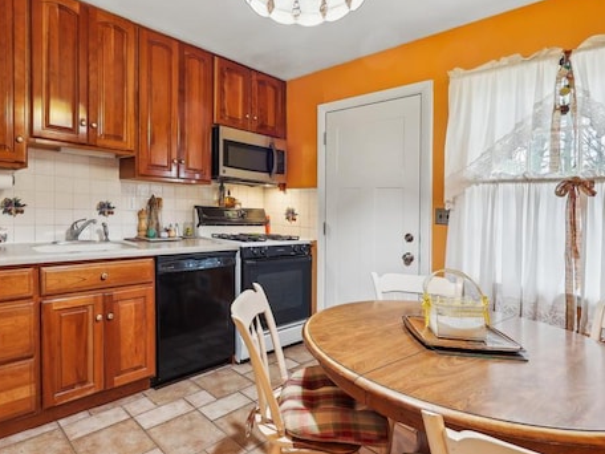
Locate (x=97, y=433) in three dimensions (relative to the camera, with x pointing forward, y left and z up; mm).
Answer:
(1862, 1056, -1060)

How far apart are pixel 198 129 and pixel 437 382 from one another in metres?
2.49

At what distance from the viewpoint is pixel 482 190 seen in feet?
8.35

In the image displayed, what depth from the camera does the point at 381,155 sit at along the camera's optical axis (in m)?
3.06

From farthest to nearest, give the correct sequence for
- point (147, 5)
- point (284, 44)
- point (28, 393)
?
point (284, 44), point (147, 5), point (28, 393)

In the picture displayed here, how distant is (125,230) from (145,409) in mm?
1292

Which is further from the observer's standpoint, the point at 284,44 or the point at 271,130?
the point at 271,130

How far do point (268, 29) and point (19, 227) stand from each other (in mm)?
2098

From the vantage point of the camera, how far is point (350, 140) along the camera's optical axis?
10.5ft

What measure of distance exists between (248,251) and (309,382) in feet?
4.66

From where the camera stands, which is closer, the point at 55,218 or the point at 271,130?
the point at 55,218

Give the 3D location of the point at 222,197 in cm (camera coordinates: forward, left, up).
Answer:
(342, 74, 27)

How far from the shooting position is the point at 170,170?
272 cm

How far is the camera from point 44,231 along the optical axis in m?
2.33

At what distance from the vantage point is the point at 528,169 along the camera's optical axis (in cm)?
235

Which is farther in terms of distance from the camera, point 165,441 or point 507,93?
point 507,93

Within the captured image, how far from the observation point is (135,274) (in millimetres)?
2206

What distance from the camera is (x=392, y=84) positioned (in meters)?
2.98

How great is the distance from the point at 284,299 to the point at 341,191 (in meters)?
1.02

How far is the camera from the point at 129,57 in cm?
244

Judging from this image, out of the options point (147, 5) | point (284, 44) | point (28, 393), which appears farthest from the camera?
point (284, 44)

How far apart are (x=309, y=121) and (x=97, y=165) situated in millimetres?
1853

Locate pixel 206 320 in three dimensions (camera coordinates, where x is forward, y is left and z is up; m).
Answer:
(2.60, 0.68, -0.65)
